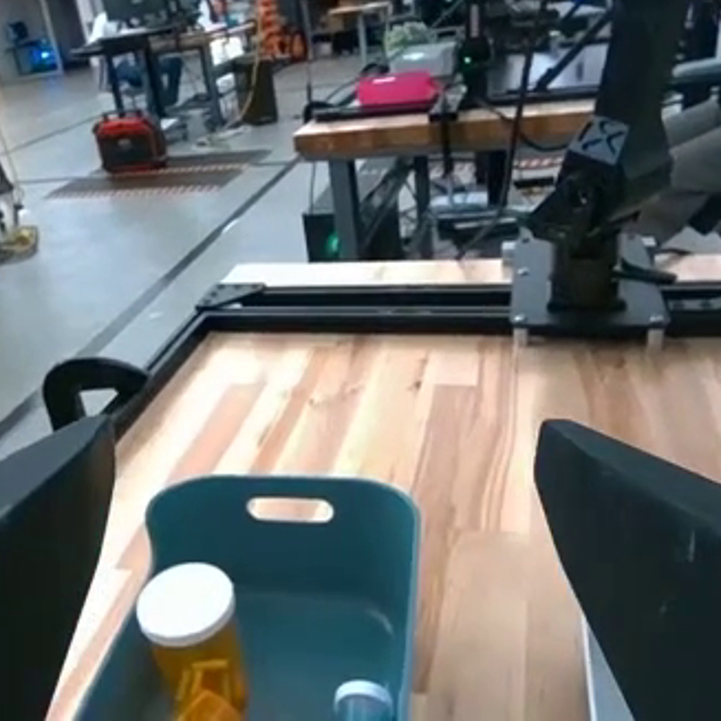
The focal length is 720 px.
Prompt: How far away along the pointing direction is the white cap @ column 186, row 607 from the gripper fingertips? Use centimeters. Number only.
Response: 16.0

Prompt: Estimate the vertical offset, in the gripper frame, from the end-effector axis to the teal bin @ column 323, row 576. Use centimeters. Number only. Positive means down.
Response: +21.0

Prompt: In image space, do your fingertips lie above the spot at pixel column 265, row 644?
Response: yes

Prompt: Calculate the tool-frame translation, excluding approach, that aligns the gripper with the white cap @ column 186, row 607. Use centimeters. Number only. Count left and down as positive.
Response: +5.1, +17.0

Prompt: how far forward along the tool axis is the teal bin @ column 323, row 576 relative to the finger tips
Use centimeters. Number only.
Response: 23.1

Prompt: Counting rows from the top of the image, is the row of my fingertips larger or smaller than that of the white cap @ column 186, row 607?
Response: smaller

